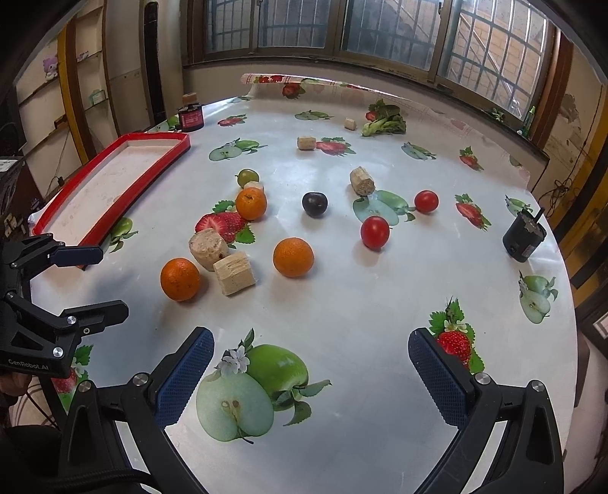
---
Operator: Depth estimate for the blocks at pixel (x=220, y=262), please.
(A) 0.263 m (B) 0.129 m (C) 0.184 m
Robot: (C)
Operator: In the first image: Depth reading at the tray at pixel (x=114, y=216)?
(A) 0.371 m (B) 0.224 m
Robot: (B)
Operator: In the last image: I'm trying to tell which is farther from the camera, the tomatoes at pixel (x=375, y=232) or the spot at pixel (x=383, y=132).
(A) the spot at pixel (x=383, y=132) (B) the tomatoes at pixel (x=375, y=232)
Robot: (A)
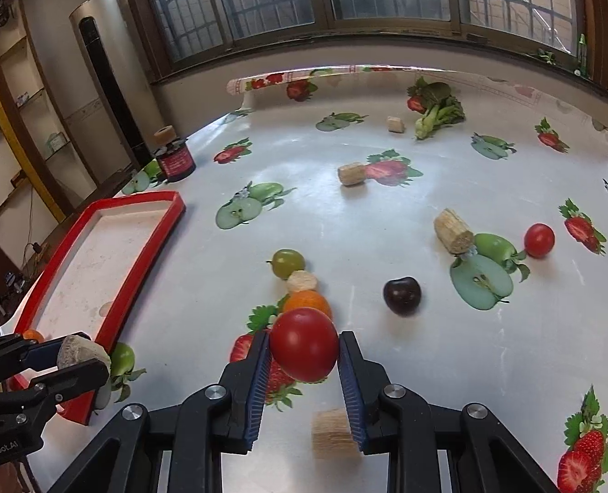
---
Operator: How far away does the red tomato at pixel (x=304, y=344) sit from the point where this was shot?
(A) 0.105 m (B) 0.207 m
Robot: (A)
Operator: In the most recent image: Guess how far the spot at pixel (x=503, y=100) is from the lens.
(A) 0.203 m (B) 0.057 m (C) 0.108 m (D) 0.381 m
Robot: (D)
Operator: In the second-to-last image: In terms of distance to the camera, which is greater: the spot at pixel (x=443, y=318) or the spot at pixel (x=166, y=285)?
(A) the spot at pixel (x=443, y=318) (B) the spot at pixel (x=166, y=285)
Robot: (A)
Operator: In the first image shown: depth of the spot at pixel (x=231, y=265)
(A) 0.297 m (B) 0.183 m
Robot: (B)
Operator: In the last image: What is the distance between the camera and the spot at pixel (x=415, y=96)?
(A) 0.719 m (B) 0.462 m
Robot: (B)
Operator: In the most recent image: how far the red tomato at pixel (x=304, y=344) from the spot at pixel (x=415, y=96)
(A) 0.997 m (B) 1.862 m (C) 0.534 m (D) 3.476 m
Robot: (C)
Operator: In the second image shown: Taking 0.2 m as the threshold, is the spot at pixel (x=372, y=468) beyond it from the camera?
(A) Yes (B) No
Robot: (B)
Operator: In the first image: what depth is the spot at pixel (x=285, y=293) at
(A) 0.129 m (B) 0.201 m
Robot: (B)
